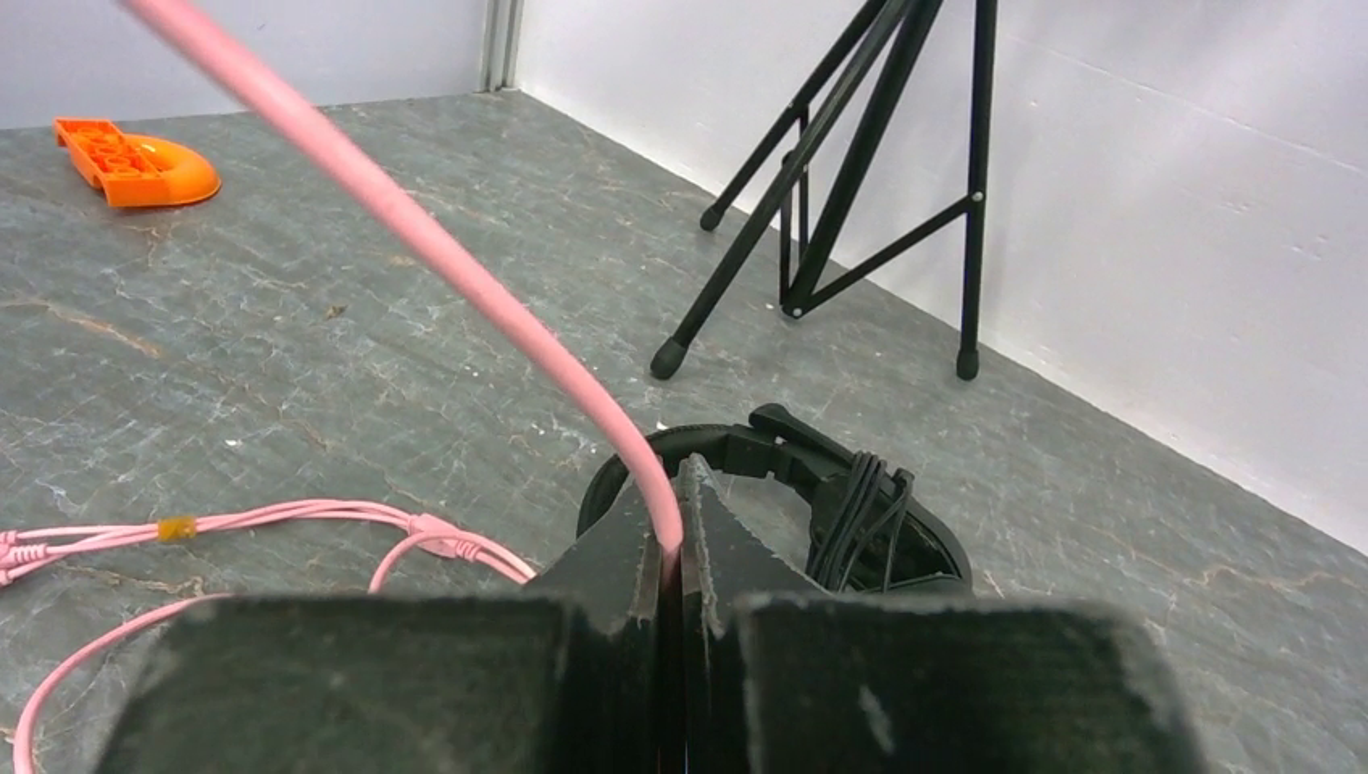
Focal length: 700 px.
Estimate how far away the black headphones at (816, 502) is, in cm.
33.5
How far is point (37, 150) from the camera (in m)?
0.483
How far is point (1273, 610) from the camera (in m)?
0.453
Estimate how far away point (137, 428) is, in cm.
32.8
